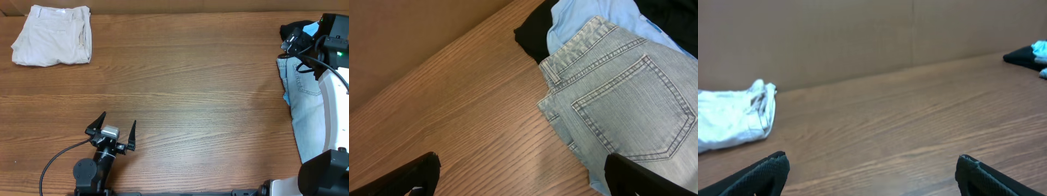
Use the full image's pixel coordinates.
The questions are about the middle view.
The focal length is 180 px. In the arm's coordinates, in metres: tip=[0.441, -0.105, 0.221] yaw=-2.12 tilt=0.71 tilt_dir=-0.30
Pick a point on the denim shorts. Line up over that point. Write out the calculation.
Denim shorts: pixel (621, 109)
Spot straight below the gripper: (548, 149)
Gap right in the picture ≈ 0.110 m
Gap up in the picture ≈ 0.059 m
Picture right, in the arm's axes = (cos(yaw), sin(yaw)) = (cos(-2.12), sin(-2.12)) = (-0.522, -0.853)
Picture up, in the arm's axes = (-sin(yaw), cos(yaw)) = (0.853, -0.522)
Move = gap right × picture right + gap up × picture up = 0.110 × (-0.522, -0.853) + 0.059 × (0.853, -0.522) = (-0.007, -0.125) m
New position = tip + move = (0.441, -0.105) + (-0.007, -0.125) = (0.434, -0.230) m
Length of the move = √((-0.007)² + (-0.125)²) = 0.125 m
Already lined up (within 0.02 m)? 0.125 ≥ 0.02, so no
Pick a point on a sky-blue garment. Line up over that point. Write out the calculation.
Sky-blue garment: pixel (578, 15)
Spot straight below the gripper: (548, 149)
Gap right in the picture ≈ 0.061 m
Gap up in the picture ≈ 0.228 m
Picture right, in the arm's axes = (cos(yaw), sin(yaw)) = (cos(-2.12), sin(-2.12)) = (-0.522, -0.853)
Picture up, in the arm's axes = (-sin(yaw), cos(yaw)) = (0.853, -0.522)
Move = gap right × picture right + gap up × picture up = 0.061 × (-0.522, -0.853) + 0.228 × (0.853, -0.522) = (0.163, -0.171) m
New position = tip + move = (0.441, -0.105) + (0.163, -0.171) = (0.604, -0.276) m
Length of the move = √(0.163² + (-0.171)²) = 0.236 m
Already lined up (within 0.02 m)? 0.236 ≥ 0.02, so no
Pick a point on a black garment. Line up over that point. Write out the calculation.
Black garment: pixel (532, 35)
Spot straight below the gripper: (548, 149)
Gap right in the picture ≈ -0.025 m
Gap up in the picture ≈ 0.211 m
Picture right, in the arm's axes = (cos(yaw), sin(yaw)) = (cos(-2.12), sin(-2.12)) = (-0.522, -0.853)
Picture up, in the arm's axes = (-sin(yaw), cos(yaw)) = (0.853, -0.522)
Move = gap right × picture right + gap up × picture up = -0.025 × (-0.522, -0.853) + 0.211 × (0.853, -0.522) = (0.193, -0.089) m
New position = tip + move = (0.441, -0.105) + (0.193, -0.089) = (0.634, -0.194) m
Length of the move = √(0.193² + (-0.089)²) = 0.213 m
Already lined up (within 0.02 m)? 0.213 ≥ 0.02, so no
